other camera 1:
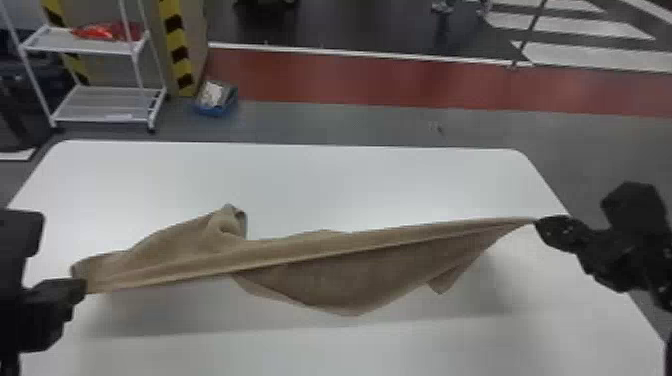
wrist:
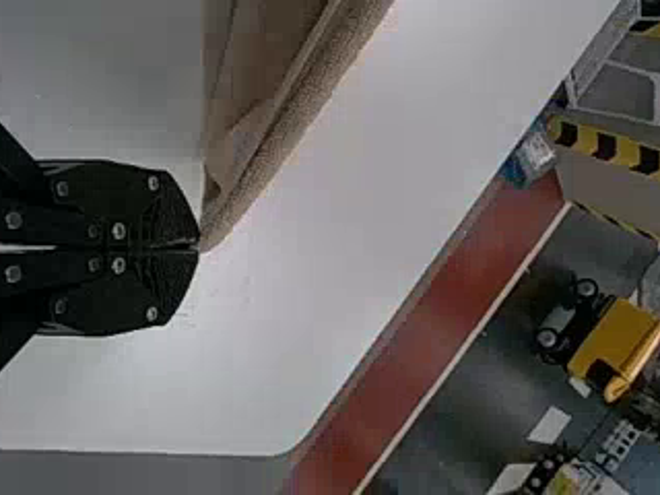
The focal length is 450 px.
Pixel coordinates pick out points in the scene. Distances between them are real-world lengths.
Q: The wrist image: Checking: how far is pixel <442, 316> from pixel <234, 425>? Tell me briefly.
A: Somewhere around 2.16 metres.
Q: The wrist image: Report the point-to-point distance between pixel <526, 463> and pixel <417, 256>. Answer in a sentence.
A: It comes to 7.28 metres.
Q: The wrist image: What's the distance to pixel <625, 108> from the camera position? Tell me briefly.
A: Somewhere near 1.98 metres.
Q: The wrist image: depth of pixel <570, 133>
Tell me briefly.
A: 2.12 metres or so.
